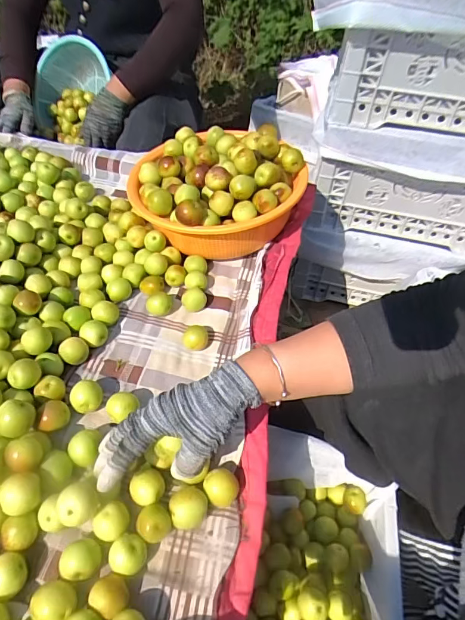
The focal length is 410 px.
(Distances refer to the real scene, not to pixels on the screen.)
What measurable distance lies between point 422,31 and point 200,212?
433 mm

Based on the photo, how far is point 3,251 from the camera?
52.5 cm

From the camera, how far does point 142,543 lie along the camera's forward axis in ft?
1.169

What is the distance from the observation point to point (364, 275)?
95.9 centimetres

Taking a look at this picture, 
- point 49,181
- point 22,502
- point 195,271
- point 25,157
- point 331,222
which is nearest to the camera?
point 22,502

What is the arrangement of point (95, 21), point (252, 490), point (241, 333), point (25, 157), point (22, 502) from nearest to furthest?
point (22, 502)
point (252, 490)
point (241, 333)
point (25, 157)
point (95, 21)

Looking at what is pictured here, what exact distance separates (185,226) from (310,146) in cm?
101.6

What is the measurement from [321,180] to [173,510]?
26.39 inches

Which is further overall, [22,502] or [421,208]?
[421,208]

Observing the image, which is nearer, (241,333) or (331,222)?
(241,333)

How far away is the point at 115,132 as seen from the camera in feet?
3.028

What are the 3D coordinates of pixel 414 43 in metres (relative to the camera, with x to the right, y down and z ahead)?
(0.273, -0.402, 0.611)

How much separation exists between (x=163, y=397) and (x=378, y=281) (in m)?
0.749

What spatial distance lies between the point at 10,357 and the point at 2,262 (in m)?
0.154

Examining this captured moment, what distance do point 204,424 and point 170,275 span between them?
27.5 cm

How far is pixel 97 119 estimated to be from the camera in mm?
906

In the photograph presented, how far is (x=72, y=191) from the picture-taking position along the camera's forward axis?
0.685 m

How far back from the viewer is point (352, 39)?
0.603 meters

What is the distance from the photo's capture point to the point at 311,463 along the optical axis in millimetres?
583

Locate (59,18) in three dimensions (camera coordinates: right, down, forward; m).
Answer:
(-0.806, -1.359, 1.891)

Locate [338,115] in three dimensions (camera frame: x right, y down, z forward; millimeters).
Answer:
(185, -337, 706)

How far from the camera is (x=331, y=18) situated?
0.607 meters
